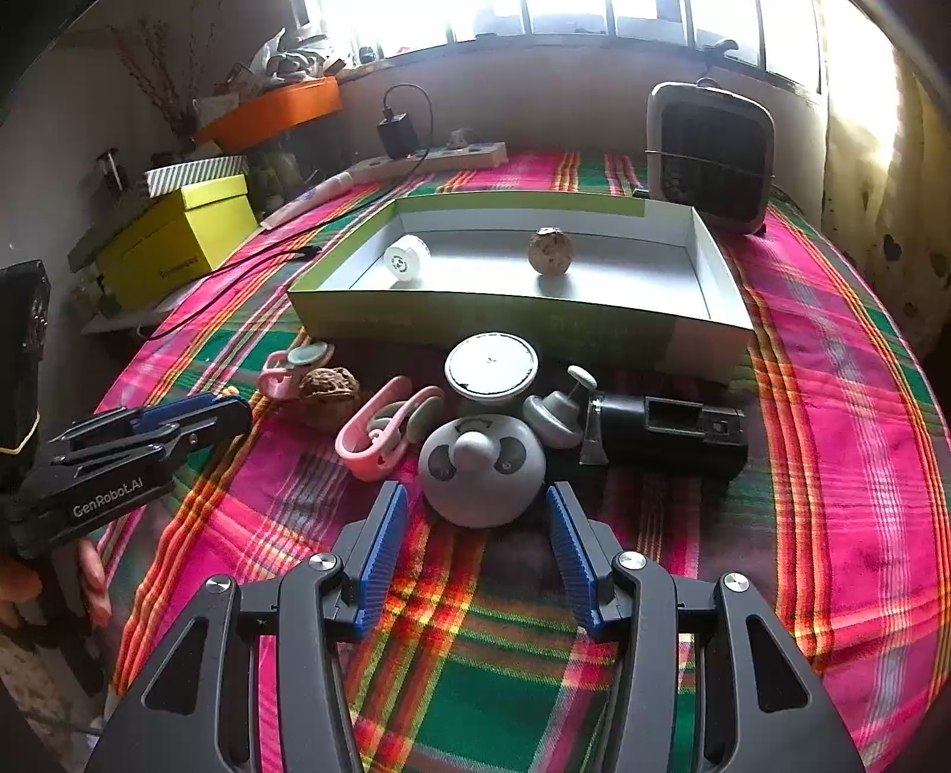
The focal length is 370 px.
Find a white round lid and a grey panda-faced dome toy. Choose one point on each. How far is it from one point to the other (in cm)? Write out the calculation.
White round lid: pixel (491, 364), depth ≈ 13.2 cm
Grey panda-faced dome toy: pixel (481, 469), depth ≈ 11.8 cm
Gap across the image ≈ 3.6 cm
Depth gap = 13.2 − 11.8 = 1.4 cm
Straight-line distance = √(gap across the image² + depth gap²) = √(3.6² + 1.4²) = 3.9 cm
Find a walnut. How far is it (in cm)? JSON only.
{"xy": [328, 390], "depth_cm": 14.7}
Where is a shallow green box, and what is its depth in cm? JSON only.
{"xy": [506, 321], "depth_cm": 16.0}
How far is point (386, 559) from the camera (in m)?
0.089
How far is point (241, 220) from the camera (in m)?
0.419
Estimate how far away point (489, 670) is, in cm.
9.0
